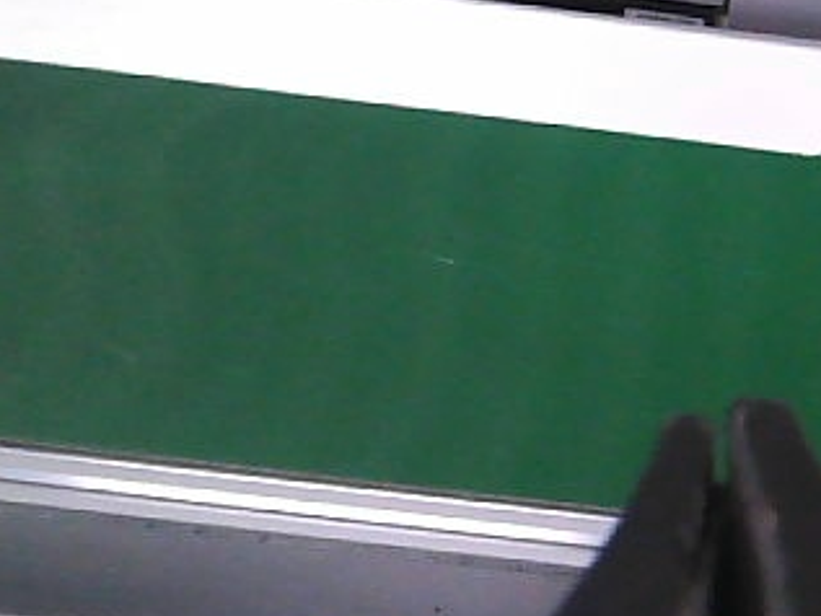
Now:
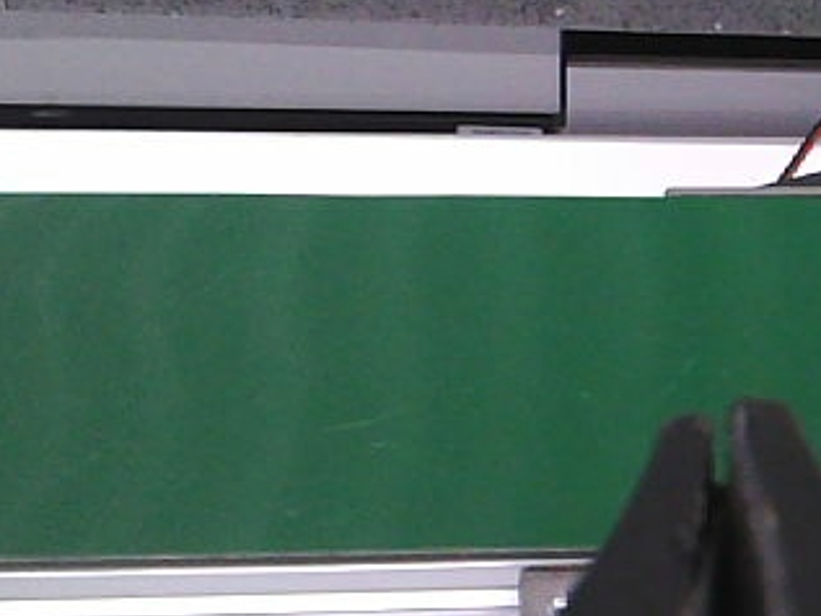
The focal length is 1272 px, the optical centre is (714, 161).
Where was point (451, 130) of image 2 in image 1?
[619, 12]
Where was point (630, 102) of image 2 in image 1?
[793, 5]
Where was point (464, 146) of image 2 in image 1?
[630, 33]
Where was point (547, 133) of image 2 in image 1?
[709, 25]
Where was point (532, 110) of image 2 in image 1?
[697, 0]
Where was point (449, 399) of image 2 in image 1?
[620, 351]
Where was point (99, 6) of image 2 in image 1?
out of view
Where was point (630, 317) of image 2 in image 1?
[785, 283]
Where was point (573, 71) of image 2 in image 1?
out of view
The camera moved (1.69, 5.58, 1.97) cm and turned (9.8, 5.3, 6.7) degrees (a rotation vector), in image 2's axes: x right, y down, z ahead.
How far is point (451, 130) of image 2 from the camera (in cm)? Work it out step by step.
In image 1: (619, 12)
Lens distortion: small
With the camera's turn undone = (619, 12) rotated by (-9.8, -5.3, -6.7) degrees = (496, 249)
Disparity in y = 249 - 130 = 119 px
Pixels from centre = 249 - 161 = 88 px
Depth = (focal length × move down - pixels from centre × move ahead) / disparity = (1272 × 5.58 - 88 × 1.97) / 119 = (7097.76 - 173.36) / 119 = 6924.4 / 119 = 58.2 cm
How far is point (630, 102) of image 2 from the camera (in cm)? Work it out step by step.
In image 1: (793, 5)
Lens distortion: small
With the camera's turn undone = (793, 5) rotated by (-9.8, -5.3, -6.7) degrees = (669, 222)
Disparity in y = 222 - 102 = 120 px
Pixels from centre = 222 - 161 = 61 px
Depth = (focal length × move down - pixels from centre × move ahead) / disparity = (1272 × 5.58 - 61 × 1.97) / 120 = (7097.76 - 120.17) / 120 = 6977.59 / 120 = 58.1 cm
